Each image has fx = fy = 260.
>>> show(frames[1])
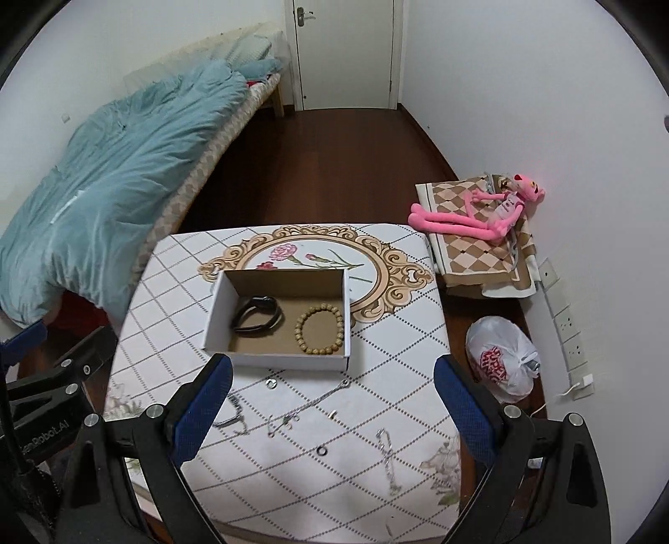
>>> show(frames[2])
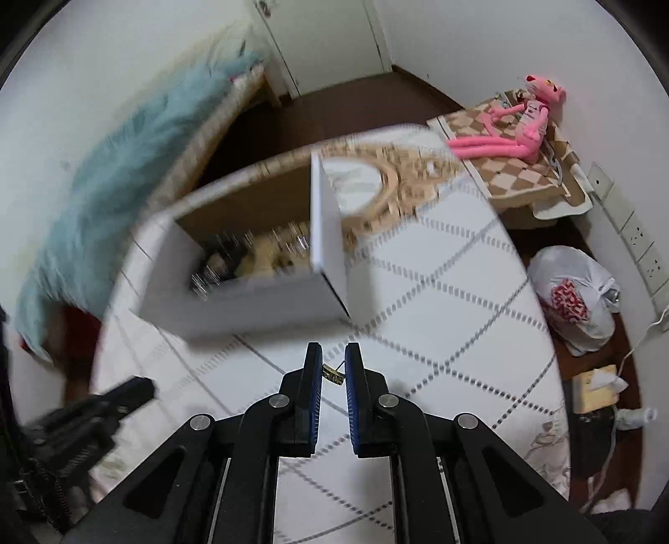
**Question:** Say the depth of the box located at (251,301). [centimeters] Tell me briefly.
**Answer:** Looks like 17.0 centimetres.

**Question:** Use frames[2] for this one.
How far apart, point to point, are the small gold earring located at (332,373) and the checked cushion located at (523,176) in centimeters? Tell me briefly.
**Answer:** Best guess: 68.2 centimetres.

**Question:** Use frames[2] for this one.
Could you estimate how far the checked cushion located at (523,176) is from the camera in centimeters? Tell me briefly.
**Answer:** Somewhere near 48.1 centimetres.

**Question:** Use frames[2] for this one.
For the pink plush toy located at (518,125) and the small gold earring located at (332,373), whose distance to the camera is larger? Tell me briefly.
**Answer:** The more distant is the pink plush toy.

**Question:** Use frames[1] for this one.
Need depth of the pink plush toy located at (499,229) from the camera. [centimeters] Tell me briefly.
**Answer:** Its depth is about 63.9 centimetres.

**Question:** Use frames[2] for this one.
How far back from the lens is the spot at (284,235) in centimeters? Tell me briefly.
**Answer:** Depth: 26.2 centimetres.

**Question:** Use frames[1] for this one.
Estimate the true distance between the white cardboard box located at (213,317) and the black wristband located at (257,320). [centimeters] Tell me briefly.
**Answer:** roughly 8.0 centimetres

